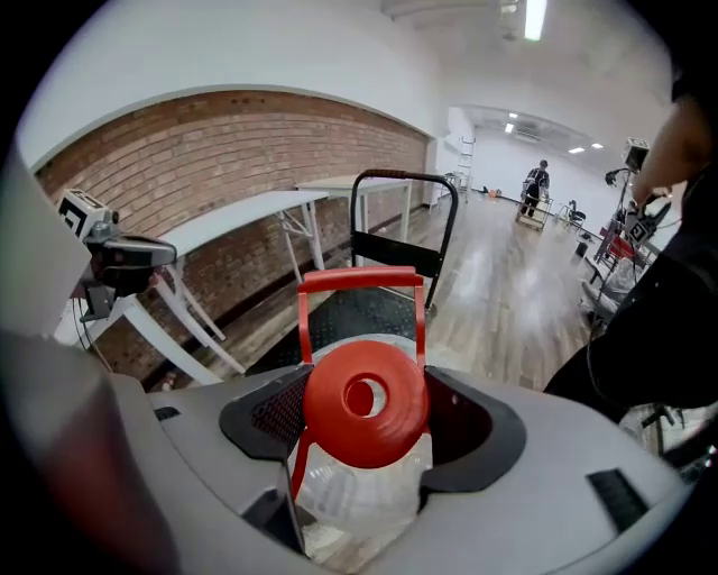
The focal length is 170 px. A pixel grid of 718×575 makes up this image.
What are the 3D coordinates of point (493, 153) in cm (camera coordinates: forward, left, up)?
(355.9, -379.7, 398.6)

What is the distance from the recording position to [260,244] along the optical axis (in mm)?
1079

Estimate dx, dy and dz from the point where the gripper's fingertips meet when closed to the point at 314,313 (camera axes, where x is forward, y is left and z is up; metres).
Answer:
(0.801, 0.278, -0.100)

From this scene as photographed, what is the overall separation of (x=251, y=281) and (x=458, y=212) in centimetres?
374.4

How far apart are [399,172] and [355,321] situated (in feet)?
2.41

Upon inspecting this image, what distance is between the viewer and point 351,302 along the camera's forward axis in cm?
97.1

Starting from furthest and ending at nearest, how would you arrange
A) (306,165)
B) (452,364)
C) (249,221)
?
1. (306,165)
2. (452,364)
3. (249,221)

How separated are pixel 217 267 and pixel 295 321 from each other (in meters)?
0.63

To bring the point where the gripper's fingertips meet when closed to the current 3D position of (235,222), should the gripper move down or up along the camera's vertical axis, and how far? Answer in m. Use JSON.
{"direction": "up", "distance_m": 0.264}

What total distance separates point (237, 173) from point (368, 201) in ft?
4.70

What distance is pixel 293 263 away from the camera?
4.048 ft

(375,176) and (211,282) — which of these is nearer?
(375,176)

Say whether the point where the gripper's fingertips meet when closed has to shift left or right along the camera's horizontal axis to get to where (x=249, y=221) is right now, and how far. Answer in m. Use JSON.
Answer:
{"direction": "left", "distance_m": 0.390}

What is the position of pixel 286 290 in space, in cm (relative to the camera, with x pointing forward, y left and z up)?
(134.1, 66.7, -3.4)

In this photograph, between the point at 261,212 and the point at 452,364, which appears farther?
the point at 452,364

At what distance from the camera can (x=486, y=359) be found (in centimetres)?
82.0

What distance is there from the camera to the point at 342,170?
1.39m

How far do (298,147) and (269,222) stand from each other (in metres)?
0.60

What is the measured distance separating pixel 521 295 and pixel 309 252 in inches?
77.48

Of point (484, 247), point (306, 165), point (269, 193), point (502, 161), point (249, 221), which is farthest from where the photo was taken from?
point (502, 161)

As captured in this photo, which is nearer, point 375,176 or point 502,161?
point 375,176

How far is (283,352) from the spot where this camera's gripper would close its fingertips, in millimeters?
773

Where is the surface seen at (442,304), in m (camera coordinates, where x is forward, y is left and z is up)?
(1.171, -0.557, -0.136)

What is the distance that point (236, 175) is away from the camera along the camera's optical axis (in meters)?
0.76

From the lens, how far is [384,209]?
2227 millimetres

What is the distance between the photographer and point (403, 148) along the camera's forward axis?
199.0cm

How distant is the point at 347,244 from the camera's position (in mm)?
1855
